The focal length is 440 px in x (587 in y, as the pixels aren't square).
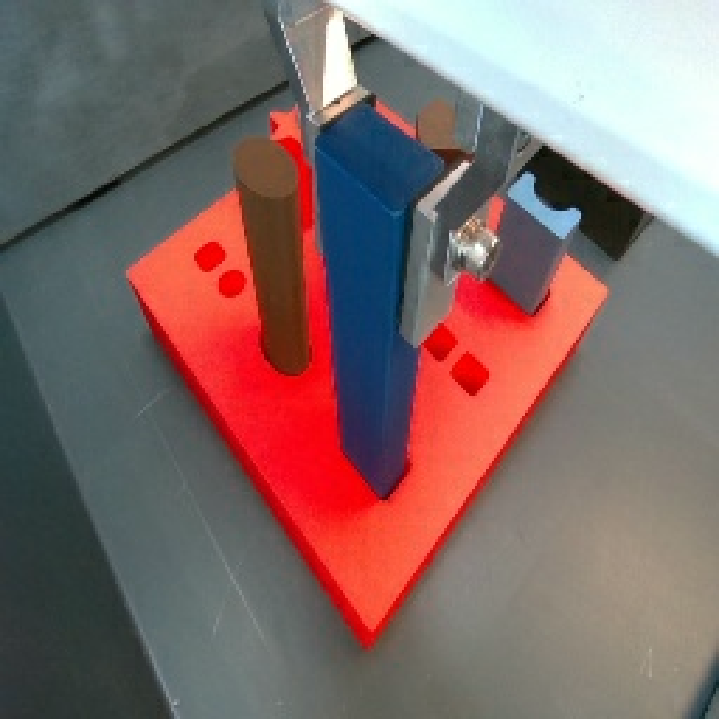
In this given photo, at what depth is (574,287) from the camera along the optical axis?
0.29 meters

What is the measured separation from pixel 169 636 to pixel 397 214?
22.4 cm

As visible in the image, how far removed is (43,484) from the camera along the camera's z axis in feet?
0.83

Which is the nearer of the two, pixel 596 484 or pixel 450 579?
pixel 450 579

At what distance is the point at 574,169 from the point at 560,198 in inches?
0.95

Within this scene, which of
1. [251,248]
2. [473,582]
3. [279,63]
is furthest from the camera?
[279,63]

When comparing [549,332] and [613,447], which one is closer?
[549,332]

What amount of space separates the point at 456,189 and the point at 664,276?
347 millimetres

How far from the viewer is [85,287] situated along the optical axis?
1.140 feet

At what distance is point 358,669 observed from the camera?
0.24 meters

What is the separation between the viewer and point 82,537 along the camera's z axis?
25.4cm

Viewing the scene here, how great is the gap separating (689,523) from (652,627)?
0.204 ft

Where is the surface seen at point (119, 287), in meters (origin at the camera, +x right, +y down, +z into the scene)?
(-0.185, -0.045, 0.348)

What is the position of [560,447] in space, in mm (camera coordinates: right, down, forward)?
(143, 44, 300)

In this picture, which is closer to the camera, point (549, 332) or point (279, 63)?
point (549, 332)

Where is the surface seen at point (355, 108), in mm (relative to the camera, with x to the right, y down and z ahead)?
(1, -60, 138)

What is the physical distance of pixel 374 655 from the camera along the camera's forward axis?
0.24 meters

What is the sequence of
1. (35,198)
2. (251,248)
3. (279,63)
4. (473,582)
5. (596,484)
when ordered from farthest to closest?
(279,63)
(35,198)
(596,484)
(473,582)
(251,248)

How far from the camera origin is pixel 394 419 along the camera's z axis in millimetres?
194

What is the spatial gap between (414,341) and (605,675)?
206mm

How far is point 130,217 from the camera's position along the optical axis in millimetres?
381

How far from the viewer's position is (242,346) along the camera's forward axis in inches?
10.55

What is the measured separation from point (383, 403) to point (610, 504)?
7.71 inches
